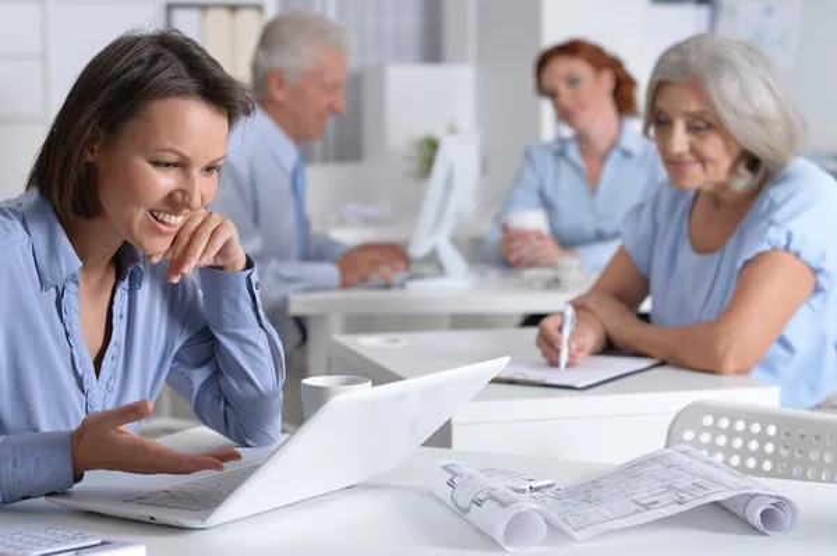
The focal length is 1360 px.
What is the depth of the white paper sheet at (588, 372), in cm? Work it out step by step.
Opposite edges: (493, 379), (662, 364)
Real span ≈ 32.3 cm
Span in pixels = sqrt((662 - 493)^2 + (379 - 364)^2) = 170 px
Distance = focal length * real span / span in pixels = 1360 * 32.3 / 170 = 258.4 cm
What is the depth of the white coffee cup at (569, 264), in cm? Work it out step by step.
Opposite edges: (555, 265), (582, 265)
Real span ≈ 7.6 cm
Span in pixels = 582 - 555 = 27 px
Distance = focal length * real span / span in pixels = 1360 * 7.6 / 27 = 382.8 cm
